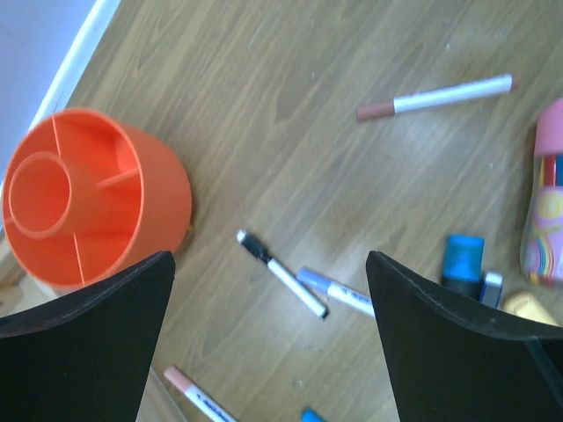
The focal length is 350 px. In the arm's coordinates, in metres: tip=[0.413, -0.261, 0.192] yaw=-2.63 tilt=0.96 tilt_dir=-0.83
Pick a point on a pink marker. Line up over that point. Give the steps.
Pink marker: pixel (503, 83)
Going straight down, the gripper lands at: (334, 244)
Offset right in the picture ≈ 0.135 m
Offset up in the picture ≈ 0.125 m
Picture right, in the arm's axes = (cos(yaw), sin(yaw)) = (cos(-2.63), sin(-2.63)) = (-0.872, -0.490)
Picture up, in the arm's axes = (-sin(yaw), cos(yaw)) = (0.490, -0.872)
Move = offset right × picture right + offset up × picture up = 0.135 × (-0.872, -0.490) + 0.125 × (0.490, -0.872) = (-0.056, -0.175) m
Goal = tip + move = (0.413, -0.261) + (-0.056, -0.175) = (0.357, -0.436) m
Distance to move = √((-0.056)² + (-0.175)²) = 0.184 m
Lined up before the move (within 0.02 m)? 0.184 ≥ 0.02, so no
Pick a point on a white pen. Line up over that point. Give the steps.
White pen: pixel (249, 241)
Going straight down, the gripper lands at: (334, 244)
Offset right in the picture ≈ -0.077 m
Offset up in the picture ≈ 0.003 m
Picture right, in the arm's axes = (cos(yaw), sin(yaw)) = (cos(-2.63), sin(-2.63)) = (-0.872, -0.490)
Picture up, in the arm's axes = (-sin(yaw), cos(yaw)) = (0.490, -0.872)
Move = offset right × picture right + offset up × picture up = -0.077 × (-0.872, -0.490) + 0.003 × (0.490, -0.872) = (0.069, 0.035) m
Goal = tip + move = (0.413, -0.261) + (0.069, 0.035) = (0.482, -0.226) m
Distance to move = √(0.069² + 0.035²) = 0.077 m
Lined up before the move (within 0.02 m)? 0.077 ≥ 0.02, so no
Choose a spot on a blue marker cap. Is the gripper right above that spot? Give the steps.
Blue marker cap: pixel (464, 250)
Going straight down, the gripper lands at: (334, 244)
Offset right in the picture ≈ 0.104 m
Offset up in the picture ≈ -0.002 m
Picture right, in the arm's axes = (cos(yaw), sin(yaw)) = (cos(-2.63), sin(-2.63)) = (-0.872, -0.490)
Picture up, in the arm's axes = (-sin(yaw), cos(yaw)) = (0.490, -0.872)
Move = offset right × picture right + offset up × picture up = 0.104 × (-0.872, -0.490) + (-0.002) × (0.490, -0.872) = (-0.092, -0.049) m
Goal = tip + move = (0.413, -0.261) + (-0.092, -0.049) = (0.321, -0.310) m
Distance to move = √((-0.092)² + (-0.049)²) = 0.104 m
Lined up (within 0.02 m)? 0.104 ≥ 0.02, so no
